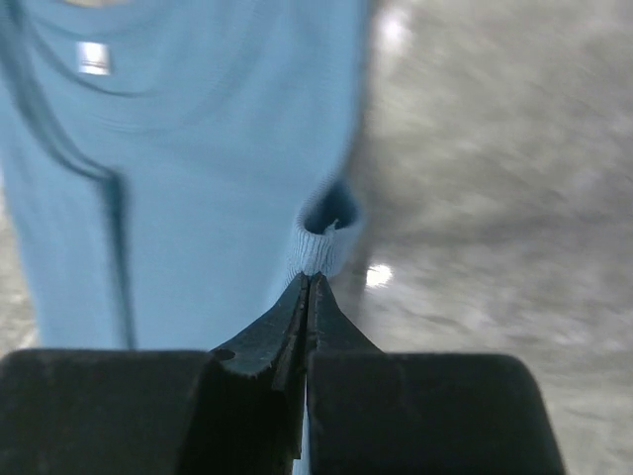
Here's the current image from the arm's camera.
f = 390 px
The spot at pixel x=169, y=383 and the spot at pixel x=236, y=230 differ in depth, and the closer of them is the spot at pixel x=169, y=383.
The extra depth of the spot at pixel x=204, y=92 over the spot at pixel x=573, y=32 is 2.1 inches.
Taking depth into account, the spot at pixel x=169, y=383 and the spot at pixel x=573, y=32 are 7.3 inches apart.
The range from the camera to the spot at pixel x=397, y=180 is 7.3 inches.
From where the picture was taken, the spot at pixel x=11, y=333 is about 12.3 inches away.
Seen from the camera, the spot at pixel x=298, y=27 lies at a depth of 7.1 inches.
